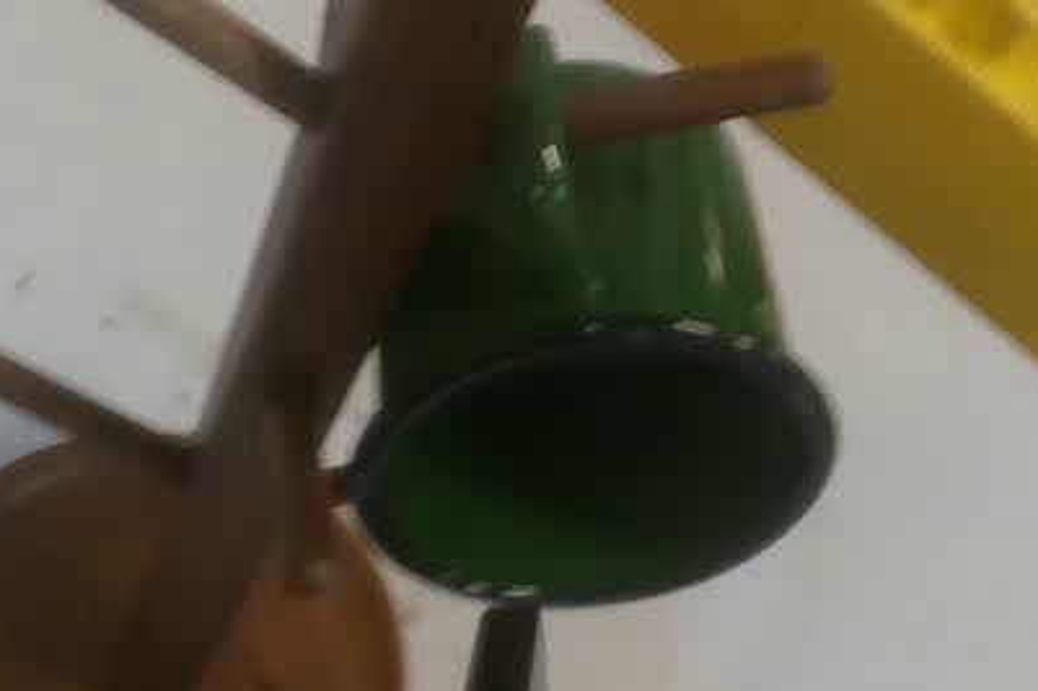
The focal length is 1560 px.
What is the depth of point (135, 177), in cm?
55.2
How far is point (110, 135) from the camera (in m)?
0.556
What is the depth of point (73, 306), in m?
0.517
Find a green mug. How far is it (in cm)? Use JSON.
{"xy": [547, 469], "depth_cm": 31.9}
